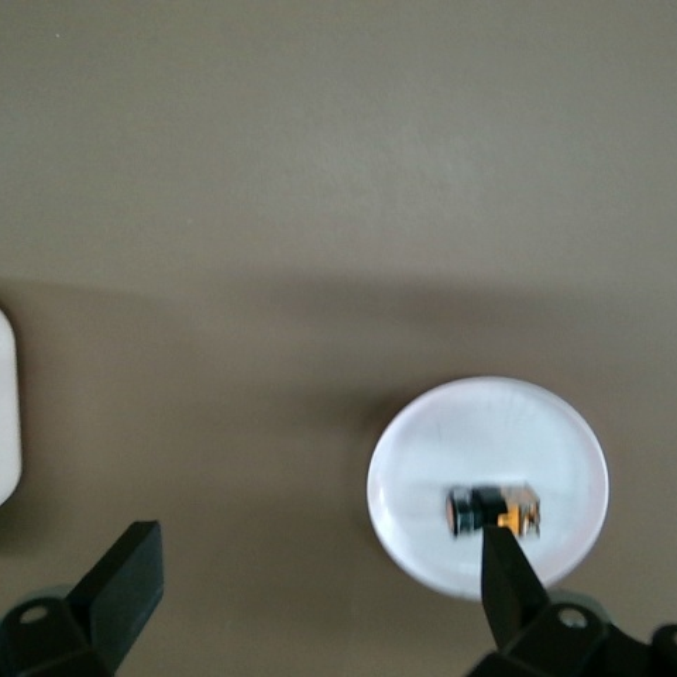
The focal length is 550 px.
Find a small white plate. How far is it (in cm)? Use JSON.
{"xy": [487, 429], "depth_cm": 43.3}
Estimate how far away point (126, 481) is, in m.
0.48
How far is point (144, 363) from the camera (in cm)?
45.2
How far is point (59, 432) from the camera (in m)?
0.47
